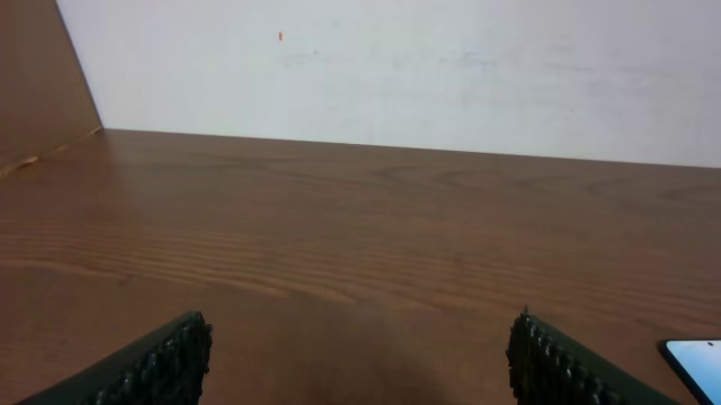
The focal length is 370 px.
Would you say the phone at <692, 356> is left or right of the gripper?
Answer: right
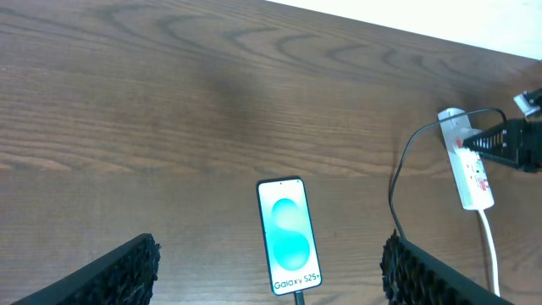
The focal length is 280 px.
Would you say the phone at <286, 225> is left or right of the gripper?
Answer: right
